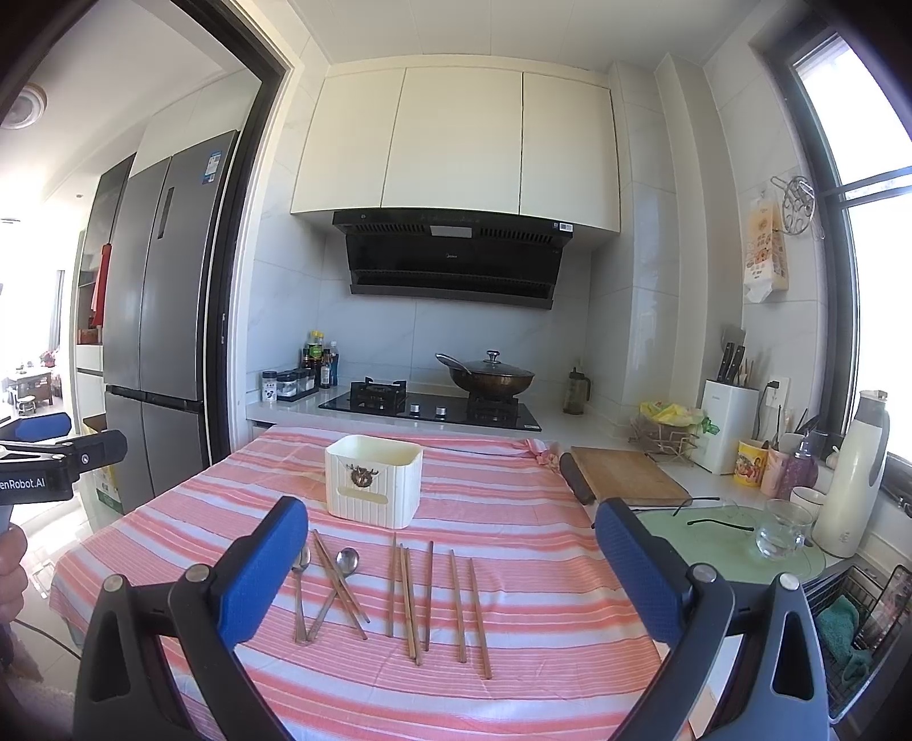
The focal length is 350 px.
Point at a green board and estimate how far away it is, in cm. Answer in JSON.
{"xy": [729, 549], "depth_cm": 37.0}
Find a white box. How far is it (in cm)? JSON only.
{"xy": [371, 474], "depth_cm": 56.3}
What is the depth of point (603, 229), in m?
1.080
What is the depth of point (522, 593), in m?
0.430
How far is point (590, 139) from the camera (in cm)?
101.2
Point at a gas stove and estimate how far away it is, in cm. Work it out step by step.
Pixel: (369, 397)
Endpoints: (348, 393), (532, 415)
Span in the image = sqrt((532 - 348)**2 + (415 - 393)**2) = 185 px
Actual span ~ 69.1 cm
Distance from the camera = focal length * actual span / span in the image = 350 * 69.1 / 185 = 130.7 cm
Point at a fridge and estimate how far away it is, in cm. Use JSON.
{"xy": [153, 371], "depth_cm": 102.0}
